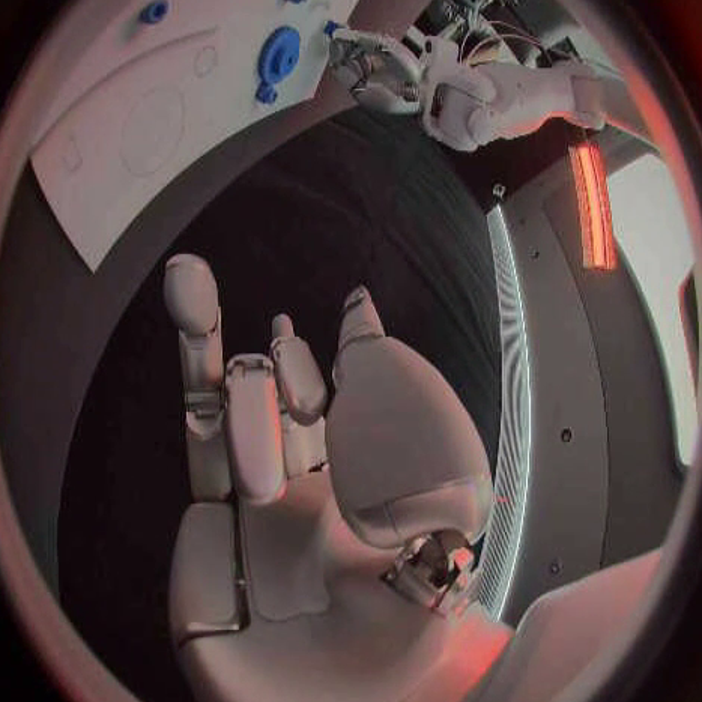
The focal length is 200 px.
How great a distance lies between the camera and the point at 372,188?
98.8 cm

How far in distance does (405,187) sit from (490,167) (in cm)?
170.9

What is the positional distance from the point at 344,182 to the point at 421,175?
2.708ft

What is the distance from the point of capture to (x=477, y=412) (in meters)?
1.02

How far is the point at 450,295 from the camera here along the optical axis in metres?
1.10

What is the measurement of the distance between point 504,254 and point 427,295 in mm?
1386

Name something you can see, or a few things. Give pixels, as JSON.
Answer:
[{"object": "blue gear", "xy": [277, 56]}]

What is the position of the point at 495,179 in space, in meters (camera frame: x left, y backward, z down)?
(-1.794, -1.786, -1.680)

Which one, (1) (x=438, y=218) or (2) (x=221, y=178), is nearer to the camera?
(2) (x=221, y=178)

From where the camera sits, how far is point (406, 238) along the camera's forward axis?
1020mm

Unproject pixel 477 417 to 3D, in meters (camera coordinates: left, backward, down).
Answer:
(-0.725, -1.010, 0.301)

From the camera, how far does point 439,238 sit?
119.3cm

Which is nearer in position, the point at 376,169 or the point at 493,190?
the point at 376,169

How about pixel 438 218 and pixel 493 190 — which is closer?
pixel 438 218

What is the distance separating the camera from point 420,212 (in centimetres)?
115.5

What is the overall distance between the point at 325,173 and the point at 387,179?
1.437ft

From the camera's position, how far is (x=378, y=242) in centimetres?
91.2

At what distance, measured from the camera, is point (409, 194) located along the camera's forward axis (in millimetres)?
1149
